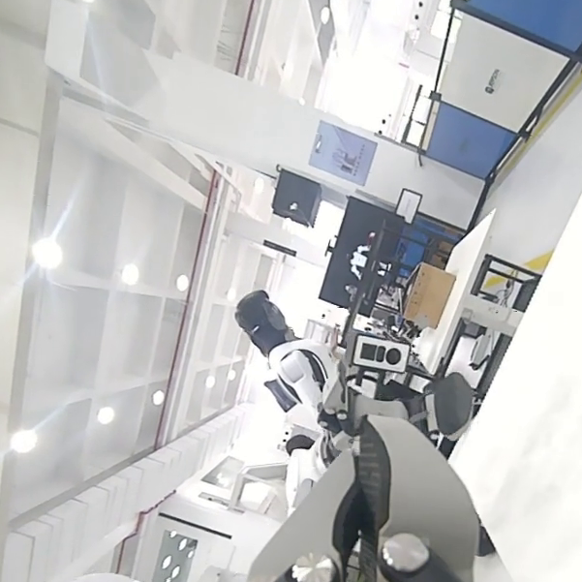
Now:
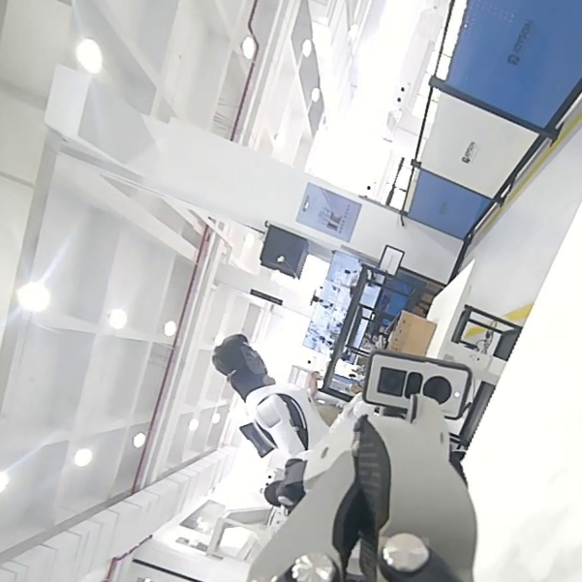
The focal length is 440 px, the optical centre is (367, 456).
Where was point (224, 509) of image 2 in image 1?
[243, 465]
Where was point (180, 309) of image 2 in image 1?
[191, 262]
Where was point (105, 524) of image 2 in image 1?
[130, 479]
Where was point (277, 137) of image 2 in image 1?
[284, 67]
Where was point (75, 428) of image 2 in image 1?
[96, 386]
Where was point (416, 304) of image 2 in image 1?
[435, 254]
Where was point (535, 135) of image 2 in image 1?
[565, 59]
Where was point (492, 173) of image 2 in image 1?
[517, 104]
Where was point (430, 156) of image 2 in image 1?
[450, 86]
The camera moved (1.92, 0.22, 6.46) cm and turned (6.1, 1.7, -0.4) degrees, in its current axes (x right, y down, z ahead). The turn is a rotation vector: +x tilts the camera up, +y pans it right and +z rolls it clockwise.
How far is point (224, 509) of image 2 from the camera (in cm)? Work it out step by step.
Same point in image 1: (243, 465)
Lens distortion: small
Without the rotation = (243, 465) rotated by (-6.1, -1.7, 0.4) degrees = (228, 512)
Parallax in x = 228 - 224 = 4 px, too small to triangulate
Depth by eye ~ 555.2 cm
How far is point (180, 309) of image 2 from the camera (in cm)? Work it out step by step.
Same point in image 1: (191, 262)
Lens distortion: small
Without the rotation = (191, 262) rotated by (-6.1, -1.7, 0.4) degrees = (184, 312)
Parallax in x = 184 - 180 = 4 px, too small to triangulate
Depth by eye ~ 499.8 cm
